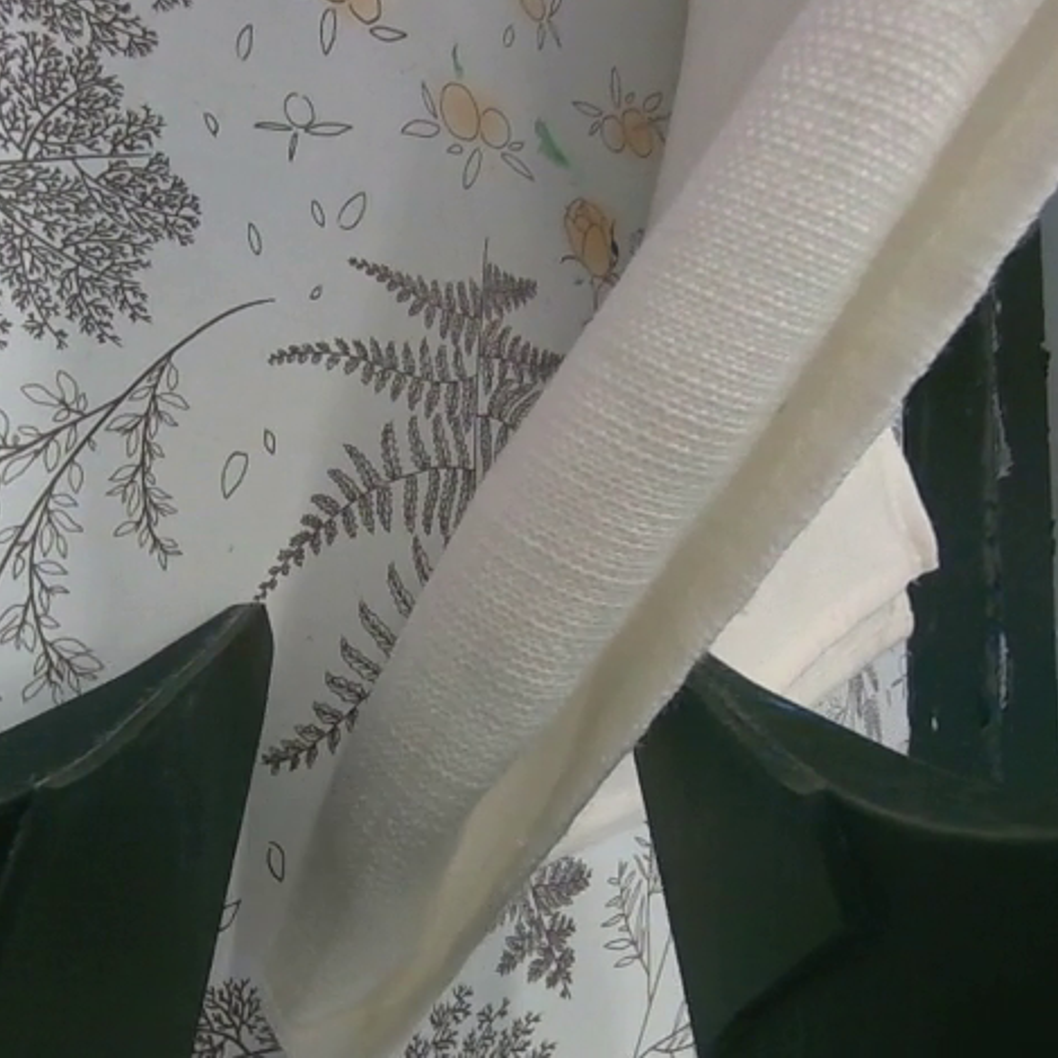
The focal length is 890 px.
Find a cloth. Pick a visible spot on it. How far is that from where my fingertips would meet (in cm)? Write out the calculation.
Where the fingertips would meet: pixel (441, 631), depth ≈ 14.9 cm
Cloth: pixel (901, 134), depth ≈ 8.5 cm
Forward = object depth - fingertip depth = 8.5 - 14.9 = -6.4 cm
Right of the fingertips ≈ 4.5 cm
Down from the fingertips ≈ -5.6 cm
Total distance = sqrt(forward^2 + right^2 + down^2) = sqrt((-6.4)^2 + 4.5^2 + (-5.6)^2) = 9.6 cm
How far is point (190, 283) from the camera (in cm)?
15.2
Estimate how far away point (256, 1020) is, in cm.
14.7
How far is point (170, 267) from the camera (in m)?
0.151
